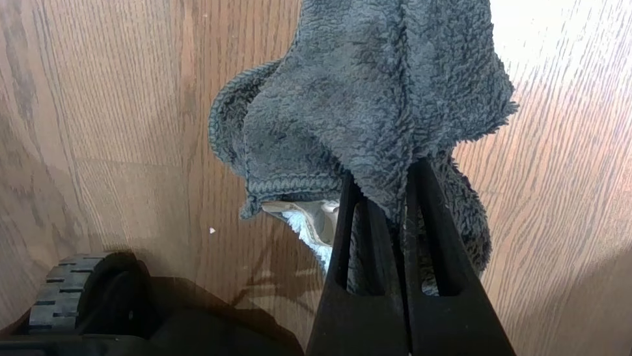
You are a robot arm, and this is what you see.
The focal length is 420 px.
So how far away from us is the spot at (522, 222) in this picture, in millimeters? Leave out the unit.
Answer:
475
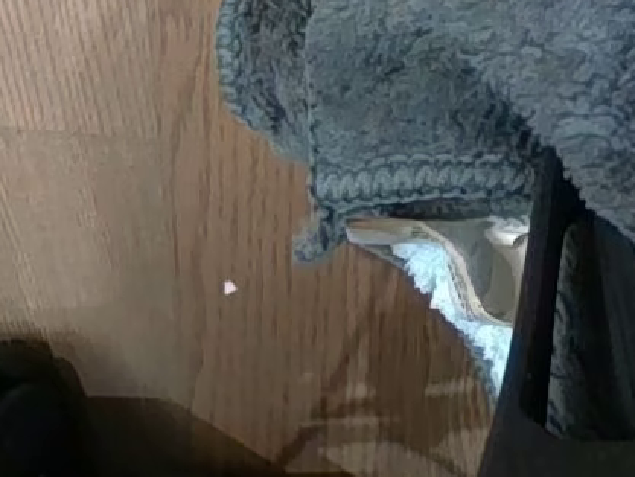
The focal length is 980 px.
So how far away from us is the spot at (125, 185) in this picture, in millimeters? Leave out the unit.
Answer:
541
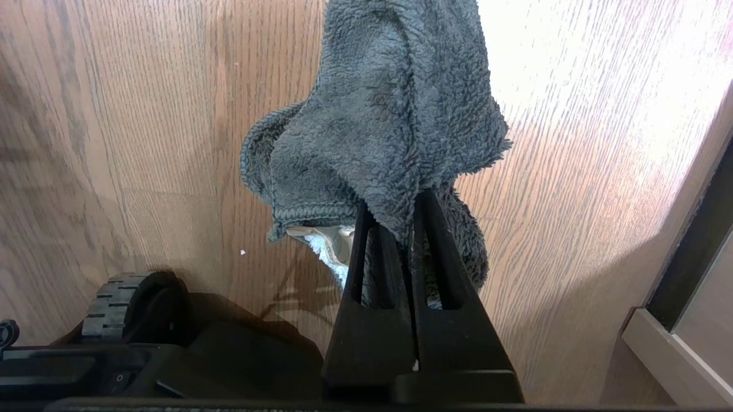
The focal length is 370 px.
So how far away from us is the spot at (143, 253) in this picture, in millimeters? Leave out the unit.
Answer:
535
